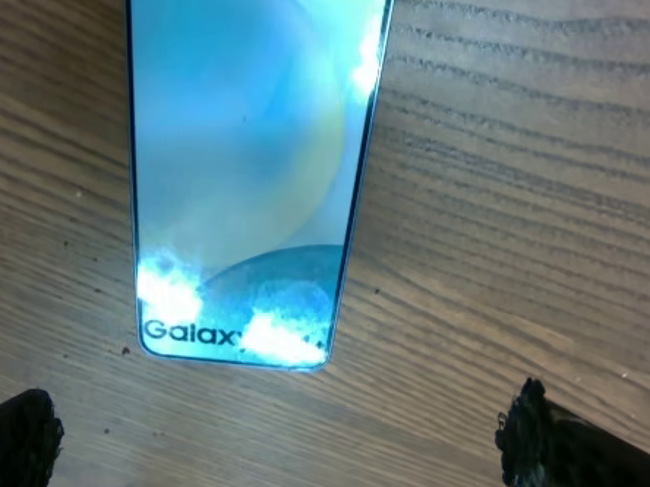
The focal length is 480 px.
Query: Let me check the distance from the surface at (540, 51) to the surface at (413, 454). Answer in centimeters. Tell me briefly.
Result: The surface at (540, 51) and the surface at (413, 454) sit about 17.6 centimeters from each other.
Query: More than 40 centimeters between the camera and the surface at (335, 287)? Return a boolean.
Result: False
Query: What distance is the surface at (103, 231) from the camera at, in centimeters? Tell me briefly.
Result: The distance from the camera to the surface at (103, 231) is 16.7 centimeters.
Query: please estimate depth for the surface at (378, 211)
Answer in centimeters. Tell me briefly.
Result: The surface at (378, 211) has a depth from the camera of 17.0 centimeters.
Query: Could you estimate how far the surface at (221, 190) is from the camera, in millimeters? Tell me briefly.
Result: The surface at (221, 190) appears at a camera distance of 154 millimeters.
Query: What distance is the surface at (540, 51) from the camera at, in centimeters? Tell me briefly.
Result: From the viewpoint of this photo, the surface at (540, 51) is 15.1 centimeters away.
